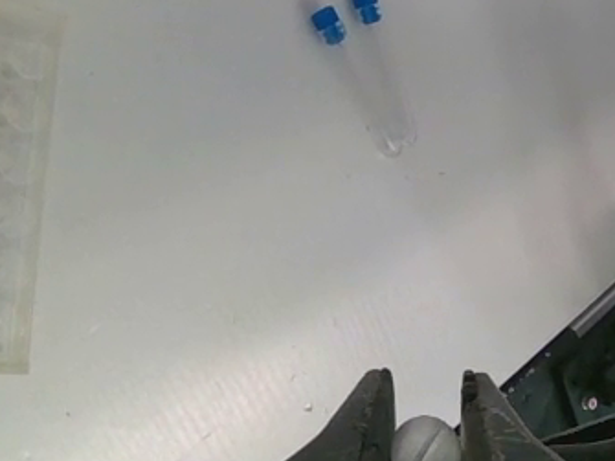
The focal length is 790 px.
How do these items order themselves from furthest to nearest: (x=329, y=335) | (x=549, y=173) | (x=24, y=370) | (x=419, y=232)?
(x=549, y=173)
(x=419, y=232)
(x=329, y=335)
(x=24, y=370)

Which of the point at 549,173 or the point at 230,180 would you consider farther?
the point at 549,173

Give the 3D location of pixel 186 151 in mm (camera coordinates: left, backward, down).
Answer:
(52, -371, -35)

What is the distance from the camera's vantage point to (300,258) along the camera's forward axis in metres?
0.401

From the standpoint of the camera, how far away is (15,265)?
1.082 ft

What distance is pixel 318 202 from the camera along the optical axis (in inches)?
16.07

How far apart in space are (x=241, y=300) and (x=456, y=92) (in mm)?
182

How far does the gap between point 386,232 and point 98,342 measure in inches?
6.39

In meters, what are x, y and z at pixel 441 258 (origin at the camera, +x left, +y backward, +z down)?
(-0.079, -0.454, 0.016)

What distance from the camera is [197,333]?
37.1 cm

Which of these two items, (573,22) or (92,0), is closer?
(92,0)

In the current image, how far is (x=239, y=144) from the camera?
38.5cm

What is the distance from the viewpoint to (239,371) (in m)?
0.382

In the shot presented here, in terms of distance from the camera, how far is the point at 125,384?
35.3 centimetres

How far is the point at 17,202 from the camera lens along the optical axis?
331mm

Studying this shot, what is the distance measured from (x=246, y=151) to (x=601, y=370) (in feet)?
0.847

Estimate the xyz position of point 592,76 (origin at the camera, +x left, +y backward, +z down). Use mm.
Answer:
(-198, -532, -108)

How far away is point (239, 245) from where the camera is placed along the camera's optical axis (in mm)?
384

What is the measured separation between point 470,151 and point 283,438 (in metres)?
0.200

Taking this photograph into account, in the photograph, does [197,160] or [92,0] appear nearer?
[92,0]

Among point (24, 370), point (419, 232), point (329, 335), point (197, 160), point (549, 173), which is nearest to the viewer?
point (24, 370)

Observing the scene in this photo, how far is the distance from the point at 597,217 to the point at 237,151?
0.922 feet

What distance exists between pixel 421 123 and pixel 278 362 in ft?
0.517
